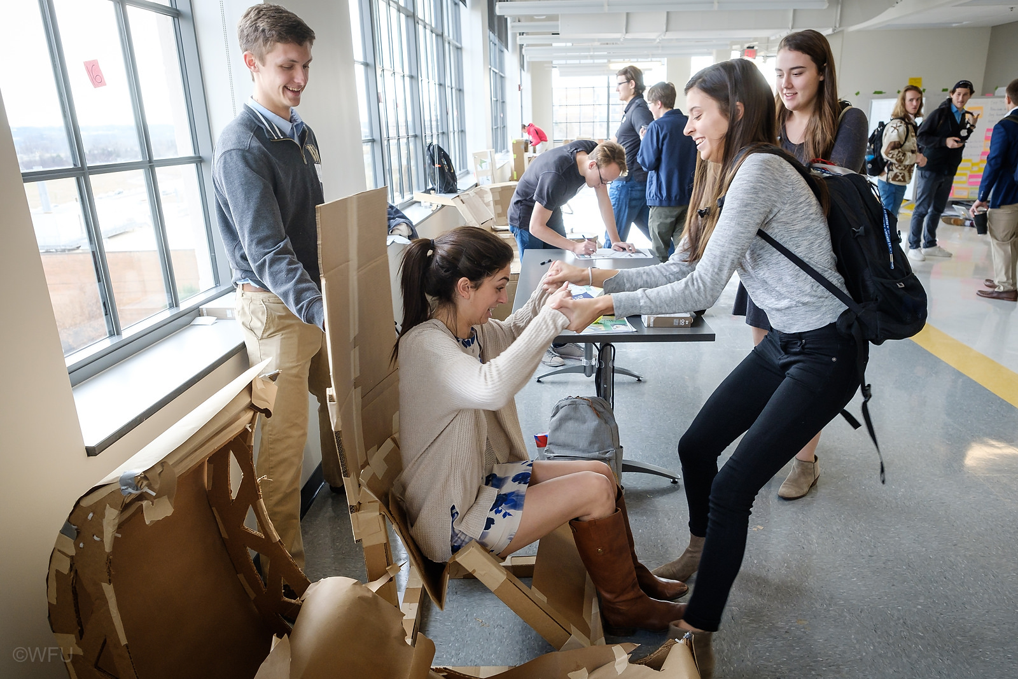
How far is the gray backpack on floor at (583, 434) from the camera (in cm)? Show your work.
Edges: (559, 401), (618, 482)
Physical span ≈ 35.2 cm
Span in the image = sqrt((618 - 559)^2 + (482 - 401)^2) = 100 px
Focal length ≈ 660 px
Depth = focal length * physical span / span in the image = 660 * 35.2 / 100 = 232.3 cm
